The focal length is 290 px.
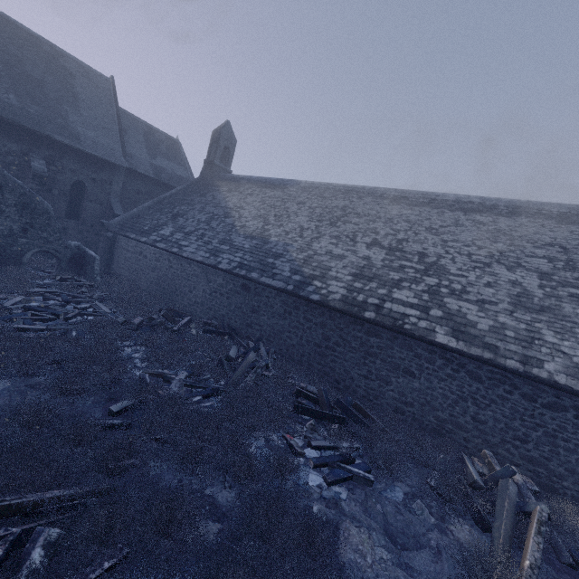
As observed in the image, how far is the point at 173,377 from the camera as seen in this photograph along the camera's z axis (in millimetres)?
7688

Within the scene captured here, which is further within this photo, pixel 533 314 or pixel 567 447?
pixel 533 314

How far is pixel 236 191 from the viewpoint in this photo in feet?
63.6

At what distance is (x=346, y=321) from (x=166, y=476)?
21.8 feet

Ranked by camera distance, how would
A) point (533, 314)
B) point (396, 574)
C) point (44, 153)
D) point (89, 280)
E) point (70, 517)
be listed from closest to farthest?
point (70, 517) → point (396, 574) → point (533, 314) → point (89, 280) → point (44, 153)

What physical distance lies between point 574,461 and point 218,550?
7.94 metres

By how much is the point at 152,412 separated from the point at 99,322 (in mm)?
5035

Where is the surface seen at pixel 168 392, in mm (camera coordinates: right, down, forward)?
(-2774, 2358, 6648)

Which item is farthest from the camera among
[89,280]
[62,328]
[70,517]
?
[89,280]

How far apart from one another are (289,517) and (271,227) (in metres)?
12.4

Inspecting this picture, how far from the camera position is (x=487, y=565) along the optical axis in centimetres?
443

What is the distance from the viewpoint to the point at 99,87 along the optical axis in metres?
20.5

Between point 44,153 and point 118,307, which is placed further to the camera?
point 44,153

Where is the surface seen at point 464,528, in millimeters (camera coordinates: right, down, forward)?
(3217, 4398, 5320)

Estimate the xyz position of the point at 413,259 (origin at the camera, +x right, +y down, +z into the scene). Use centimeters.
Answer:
(472, -115, 1098)

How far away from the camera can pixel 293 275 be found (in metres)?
11.5

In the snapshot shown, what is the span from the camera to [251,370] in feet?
29.5

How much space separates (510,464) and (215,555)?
7361 millimetres

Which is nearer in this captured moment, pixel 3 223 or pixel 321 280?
pixel 321 280

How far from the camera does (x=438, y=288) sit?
378 inches

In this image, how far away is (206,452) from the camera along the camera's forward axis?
5.16 m

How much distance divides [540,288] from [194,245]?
14.1m

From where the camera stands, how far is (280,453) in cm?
607
